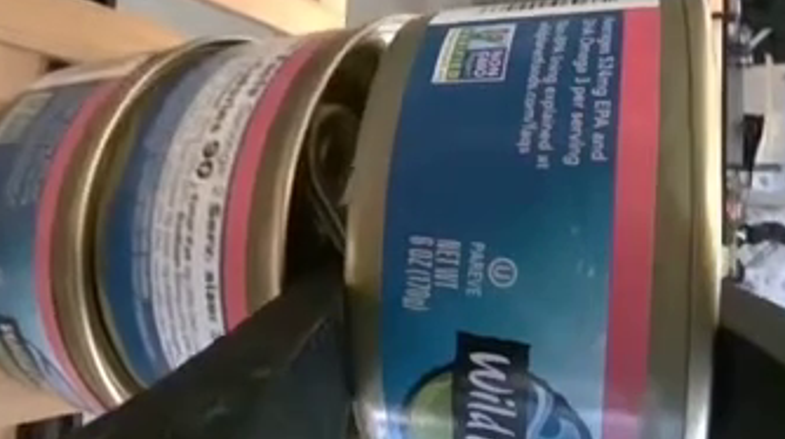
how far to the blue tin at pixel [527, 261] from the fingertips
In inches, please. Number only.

0.8

